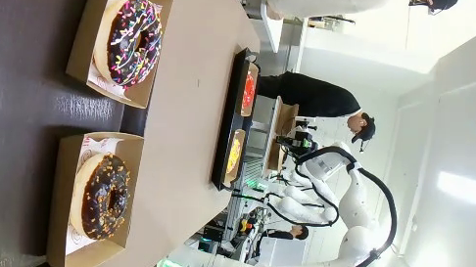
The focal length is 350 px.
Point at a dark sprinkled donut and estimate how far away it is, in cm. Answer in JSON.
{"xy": [105, 200], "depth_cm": 35.5}
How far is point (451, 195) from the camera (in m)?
3.113
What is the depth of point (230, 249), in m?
3.038
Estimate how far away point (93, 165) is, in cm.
33.5
